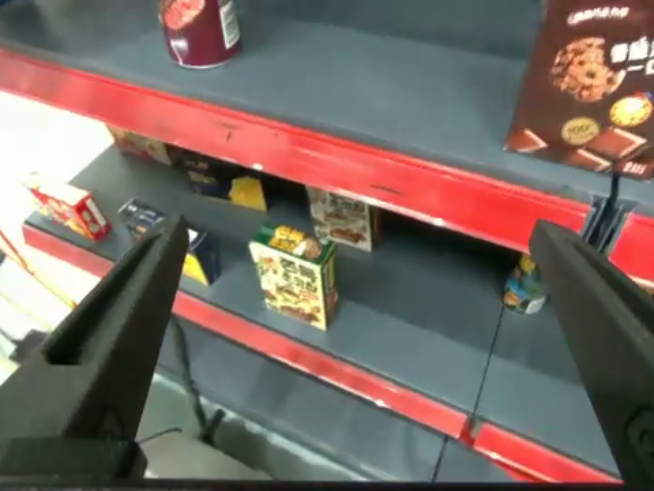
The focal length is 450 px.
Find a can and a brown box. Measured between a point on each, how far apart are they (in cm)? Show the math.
Can: at (198, 21), depth ~ 34.1 cm
Brown box: at (634, 56), depth ~ 22.1 cm
Offset in the image plane ~ 26.5 cm
Depth offset = 34.1 - 22.1 = 12.0 cm
Distance = sqrt(offset in the image plane**2 + depth offset**2) = sqrt(26.5**2 + 12.0**2) = 29.1 cm
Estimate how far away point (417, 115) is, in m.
0.317
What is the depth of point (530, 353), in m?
0.629
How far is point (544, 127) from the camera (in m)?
0.267
